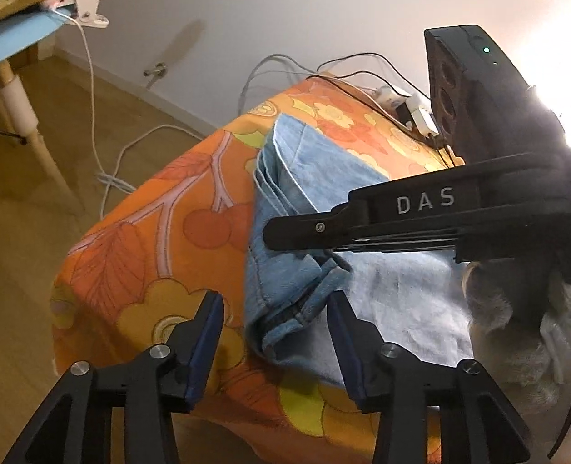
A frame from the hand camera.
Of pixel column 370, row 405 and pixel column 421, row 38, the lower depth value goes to pixel column 370, row 405.
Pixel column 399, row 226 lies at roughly three inches from the camera.
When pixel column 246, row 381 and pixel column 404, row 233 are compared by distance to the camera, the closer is pixel column 404, row 233.
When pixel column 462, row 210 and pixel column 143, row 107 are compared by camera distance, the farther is pixel column 143, row 107.
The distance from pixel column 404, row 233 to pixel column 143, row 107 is thirty-five inches.
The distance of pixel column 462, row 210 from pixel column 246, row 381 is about five inches.
